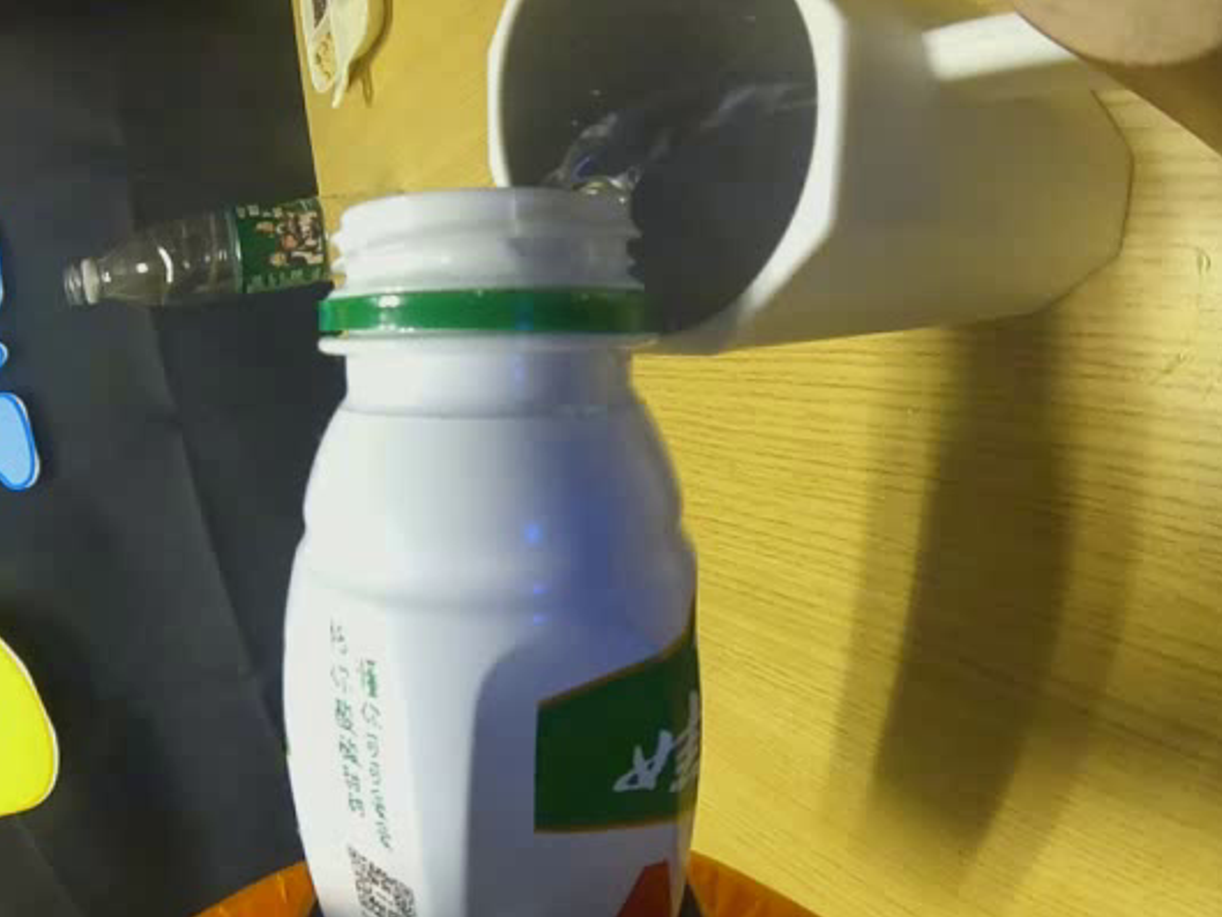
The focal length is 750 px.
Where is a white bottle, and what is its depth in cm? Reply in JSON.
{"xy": [490, 675], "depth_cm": 7.5}
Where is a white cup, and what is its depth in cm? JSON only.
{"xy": [922, 213], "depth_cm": 7.4}
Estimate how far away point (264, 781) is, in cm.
82.1
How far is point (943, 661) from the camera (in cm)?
17.7
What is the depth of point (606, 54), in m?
0.111
